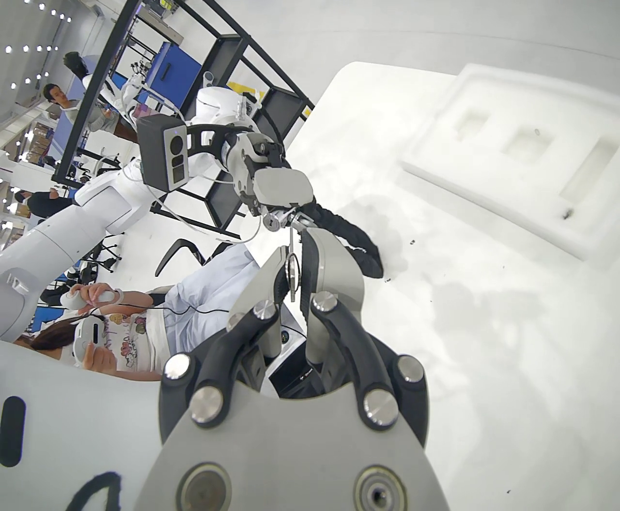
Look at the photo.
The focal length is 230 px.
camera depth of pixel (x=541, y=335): 279 mm
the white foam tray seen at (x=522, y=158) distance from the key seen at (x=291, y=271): 409 mm
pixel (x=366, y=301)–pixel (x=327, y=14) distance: 2508 mm
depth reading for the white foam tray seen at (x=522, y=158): 315 mm
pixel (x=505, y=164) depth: 325 mm
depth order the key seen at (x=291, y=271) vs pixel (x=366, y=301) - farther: Pixel (x=366, y=301)
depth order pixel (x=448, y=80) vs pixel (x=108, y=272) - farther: Pixel (x=108, y=272)
